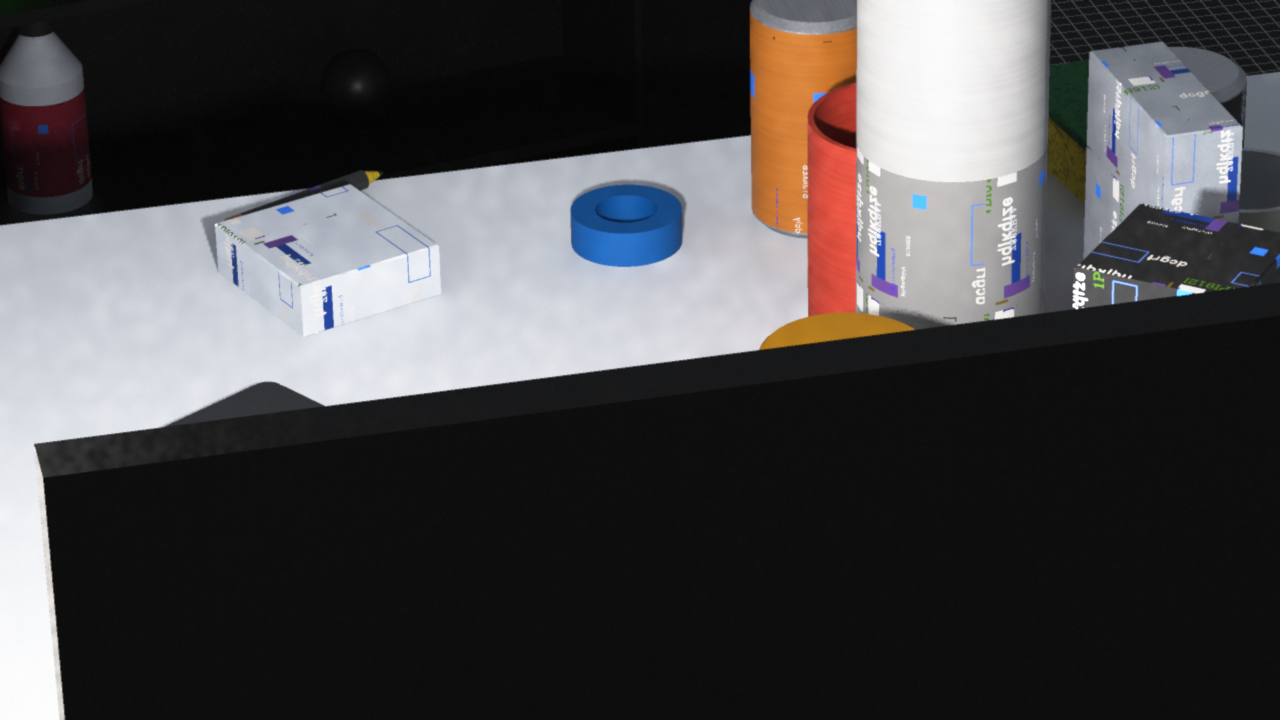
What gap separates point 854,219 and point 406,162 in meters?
1.475

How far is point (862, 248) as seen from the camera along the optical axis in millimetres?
2164

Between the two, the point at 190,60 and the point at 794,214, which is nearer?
the point at 794,214

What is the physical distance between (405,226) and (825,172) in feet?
0.776

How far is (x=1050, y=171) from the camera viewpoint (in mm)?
2474

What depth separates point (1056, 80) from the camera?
2.492 metres

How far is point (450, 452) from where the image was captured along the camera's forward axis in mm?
1314

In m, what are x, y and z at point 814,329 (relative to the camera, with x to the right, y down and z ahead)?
(0.077, -0.013, 2.052)

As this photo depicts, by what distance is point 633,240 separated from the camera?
7.821 ft

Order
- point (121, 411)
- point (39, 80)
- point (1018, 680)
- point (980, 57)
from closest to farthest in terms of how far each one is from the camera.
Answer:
point (1018, 680)
point (980, 57)
point (121, 411)
point (39, 80)

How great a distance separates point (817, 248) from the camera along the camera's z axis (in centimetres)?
229.1

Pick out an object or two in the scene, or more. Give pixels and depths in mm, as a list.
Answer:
- box (328, 259): 2341 mm

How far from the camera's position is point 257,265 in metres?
2.350

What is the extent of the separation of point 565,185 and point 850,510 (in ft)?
3.723

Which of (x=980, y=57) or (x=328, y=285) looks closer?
(x=980, y=57)

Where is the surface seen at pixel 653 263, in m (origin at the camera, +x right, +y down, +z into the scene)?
(0.007, -0.049, 2.393)

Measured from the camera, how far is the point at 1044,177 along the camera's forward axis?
2148 millimetres

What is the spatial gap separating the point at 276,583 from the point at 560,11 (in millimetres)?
2570
